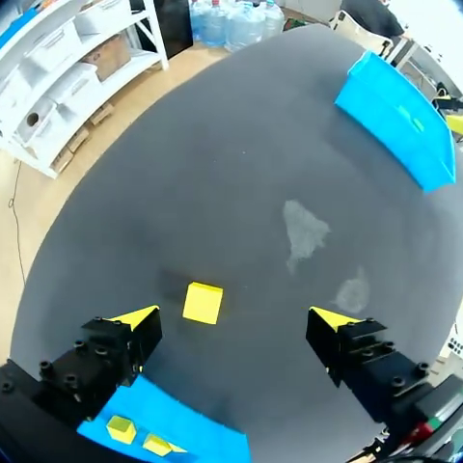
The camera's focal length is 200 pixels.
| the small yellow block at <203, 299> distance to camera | 16.9cm |
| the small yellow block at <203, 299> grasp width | 2.9cm |
